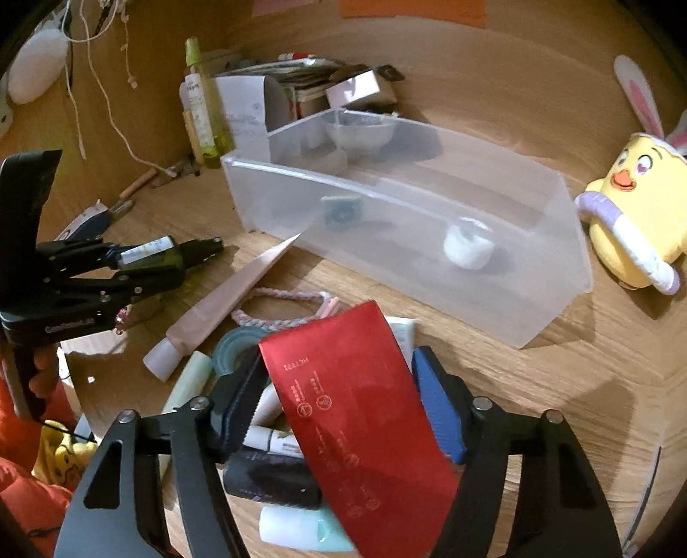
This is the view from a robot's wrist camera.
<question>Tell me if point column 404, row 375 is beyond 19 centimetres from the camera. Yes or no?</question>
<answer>no</answer>
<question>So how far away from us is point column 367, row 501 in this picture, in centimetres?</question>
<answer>7 centimetres</answer>
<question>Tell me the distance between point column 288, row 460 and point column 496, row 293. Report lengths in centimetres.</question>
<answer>13 centimetres</answer>
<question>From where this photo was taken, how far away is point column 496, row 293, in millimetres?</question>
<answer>129 millimetres</answer>
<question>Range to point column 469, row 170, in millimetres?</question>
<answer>223 millimetres</answer>
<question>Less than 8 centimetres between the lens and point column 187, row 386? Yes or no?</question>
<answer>no</answer>
